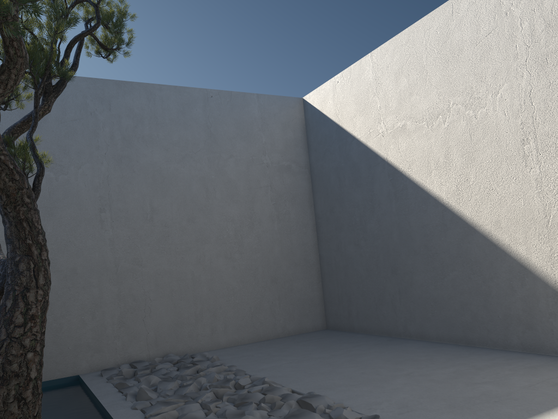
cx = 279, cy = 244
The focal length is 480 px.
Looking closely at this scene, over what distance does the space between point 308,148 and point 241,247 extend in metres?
1.49

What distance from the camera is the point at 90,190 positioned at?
4.50 m

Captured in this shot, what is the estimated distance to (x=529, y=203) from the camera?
335cm

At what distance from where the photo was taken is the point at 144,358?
4.61 metres

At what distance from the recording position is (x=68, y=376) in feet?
14.0

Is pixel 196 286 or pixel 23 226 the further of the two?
pixel 196 286

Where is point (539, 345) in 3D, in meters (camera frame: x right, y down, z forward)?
(1.81, 0.70, 3.36)

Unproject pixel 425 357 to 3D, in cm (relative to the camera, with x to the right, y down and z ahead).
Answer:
(110, 85, 362)

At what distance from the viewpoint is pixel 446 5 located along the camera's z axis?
3857mm

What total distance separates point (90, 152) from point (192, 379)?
93.3 inches

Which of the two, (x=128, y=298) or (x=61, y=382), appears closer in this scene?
(x=61, y=382)

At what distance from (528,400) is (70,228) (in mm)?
3835

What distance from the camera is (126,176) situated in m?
4.68

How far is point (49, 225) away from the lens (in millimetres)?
4315

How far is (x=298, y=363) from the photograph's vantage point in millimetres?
3879

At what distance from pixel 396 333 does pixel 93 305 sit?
285 centimetres

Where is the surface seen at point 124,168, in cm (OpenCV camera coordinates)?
(-150, -73, 467)

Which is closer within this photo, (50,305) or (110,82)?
(50,305)

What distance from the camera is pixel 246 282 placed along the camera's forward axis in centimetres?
519

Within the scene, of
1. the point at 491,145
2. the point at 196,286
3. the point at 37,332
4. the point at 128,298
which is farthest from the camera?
the point at 196,286

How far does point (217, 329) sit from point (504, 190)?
9.86 feet

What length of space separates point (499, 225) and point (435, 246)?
25.5 inches

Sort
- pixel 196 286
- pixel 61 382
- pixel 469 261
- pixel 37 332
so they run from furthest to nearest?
pixel 196 286, pixel 61 382, pixel 469 261, pixel 37 332
